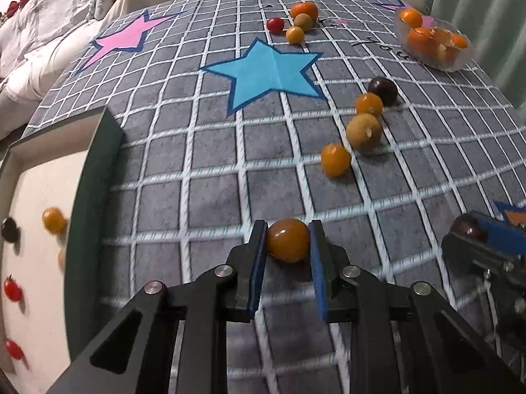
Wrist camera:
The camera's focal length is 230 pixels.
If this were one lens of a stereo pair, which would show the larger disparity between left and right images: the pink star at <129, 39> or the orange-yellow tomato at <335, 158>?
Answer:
the orange-yellow tomato
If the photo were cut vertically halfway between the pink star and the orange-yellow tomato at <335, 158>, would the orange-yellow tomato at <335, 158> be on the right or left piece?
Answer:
right
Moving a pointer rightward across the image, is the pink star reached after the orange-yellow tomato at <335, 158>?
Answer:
no
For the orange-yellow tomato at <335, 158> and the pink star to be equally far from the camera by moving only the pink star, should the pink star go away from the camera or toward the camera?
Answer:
toward the camera
